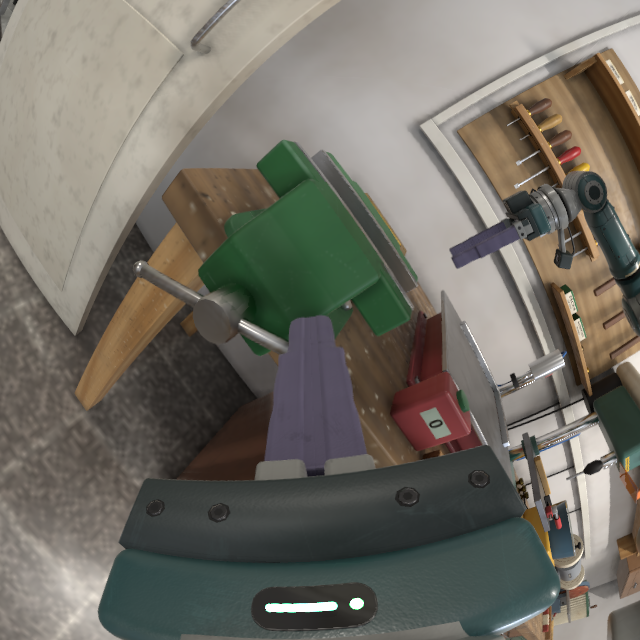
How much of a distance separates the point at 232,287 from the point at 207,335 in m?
0.032

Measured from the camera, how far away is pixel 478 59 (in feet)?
1.847

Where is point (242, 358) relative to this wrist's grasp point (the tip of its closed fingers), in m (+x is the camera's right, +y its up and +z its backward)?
(-0.322, -0.156, -1.106)

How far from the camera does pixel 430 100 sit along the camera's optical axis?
669 mm

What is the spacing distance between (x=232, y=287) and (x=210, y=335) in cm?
3.1

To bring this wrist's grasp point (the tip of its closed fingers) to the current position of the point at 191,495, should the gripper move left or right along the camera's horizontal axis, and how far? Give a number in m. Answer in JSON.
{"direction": "left", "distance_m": 0.023}

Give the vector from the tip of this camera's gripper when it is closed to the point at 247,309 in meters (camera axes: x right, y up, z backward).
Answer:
(-0.038, 0.012, -0.010)

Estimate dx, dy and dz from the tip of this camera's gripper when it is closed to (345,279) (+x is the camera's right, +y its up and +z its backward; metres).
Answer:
(0.019, 0.030, -0.014)

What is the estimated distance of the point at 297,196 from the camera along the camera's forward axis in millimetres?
173

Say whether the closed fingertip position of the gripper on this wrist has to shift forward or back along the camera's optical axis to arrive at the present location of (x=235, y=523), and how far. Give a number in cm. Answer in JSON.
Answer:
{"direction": "back", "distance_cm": 11.9}

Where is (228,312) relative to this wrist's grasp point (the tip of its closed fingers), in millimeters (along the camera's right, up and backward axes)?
(-45, 10, 5)

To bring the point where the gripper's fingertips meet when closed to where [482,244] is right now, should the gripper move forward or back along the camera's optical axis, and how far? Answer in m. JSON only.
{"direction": "forward", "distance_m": 0.190}

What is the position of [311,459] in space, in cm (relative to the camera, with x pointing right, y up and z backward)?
(-0.2, -3.7, -7.6)

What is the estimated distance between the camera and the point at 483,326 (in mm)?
875

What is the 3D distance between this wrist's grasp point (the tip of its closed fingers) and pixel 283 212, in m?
0.072

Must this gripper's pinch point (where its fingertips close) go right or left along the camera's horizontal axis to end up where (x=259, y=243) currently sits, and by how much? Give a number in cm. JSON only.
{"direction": "left", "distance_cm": 3.2}

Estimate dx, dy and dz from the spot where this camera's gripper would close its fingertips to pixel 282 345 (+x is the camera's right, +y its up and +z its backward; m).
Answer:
(-0.016, -0.008, 0.001)

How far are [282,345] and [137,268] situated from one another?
0.116m

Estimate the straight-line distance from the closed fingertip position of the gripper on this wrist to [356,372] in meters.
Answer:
0.210

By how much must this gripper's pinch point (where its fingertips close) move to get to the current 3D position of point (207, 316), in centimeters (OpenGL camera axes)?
(-5.9, 0.8, 0.1)
